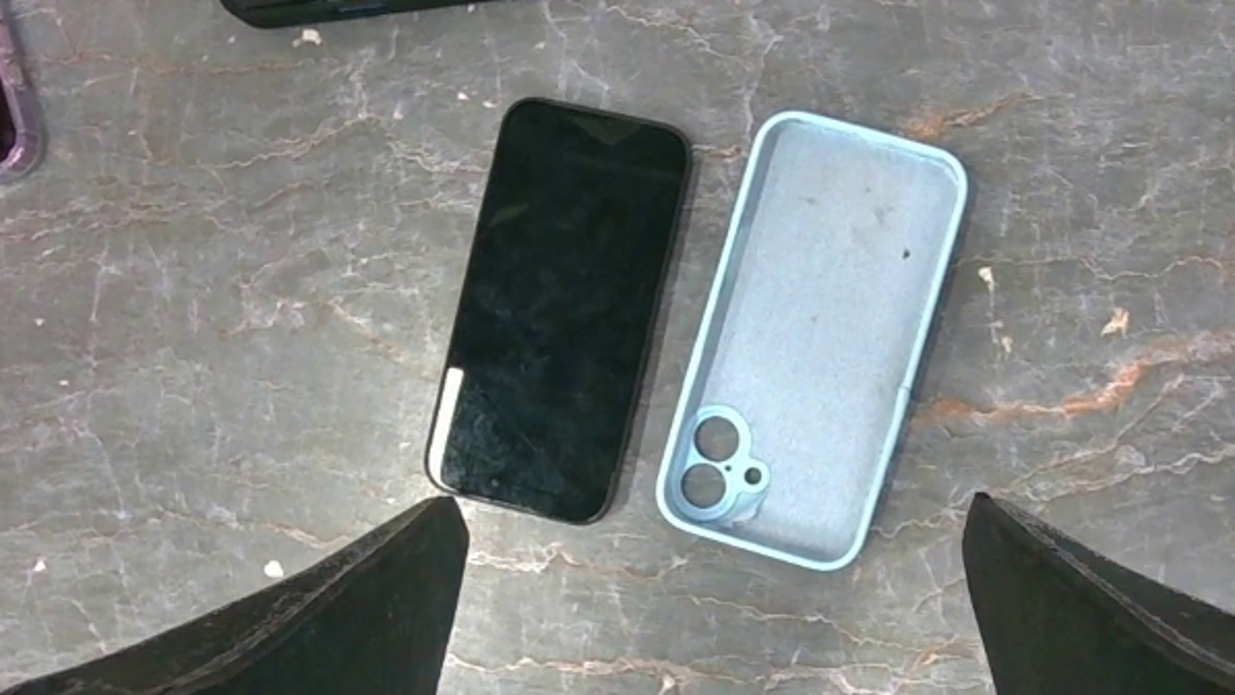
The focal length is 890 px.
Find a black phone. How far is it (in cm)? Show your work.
Position in the image: (590, 168)
Endpoints: (512, 507), (604, 112)
Apparent size = sqrt((604 - 512)^2 + (507 - 112)^2) = 406 px
Real size: about 14.6 cm
Depth = focal length * real size / apparent size = 890 * 14.6 / 406 = 32.0 cm
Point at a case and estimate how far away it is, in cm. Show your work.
Position in the image: (853, 193)
Endpoints: (751, 549), (872, 132)
Apparent size = sqrt((872 - 751)^2 + (549 - 132)^2) = 434 px
Real size: about 15.4 cm
Depth = focal length * real size / apparent size = 890 * 15.4 / 434 = 31.6 cm
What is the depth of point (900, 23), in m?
0.316
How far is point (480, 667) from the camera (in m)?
0.335
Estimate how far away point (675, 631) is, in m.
0.328
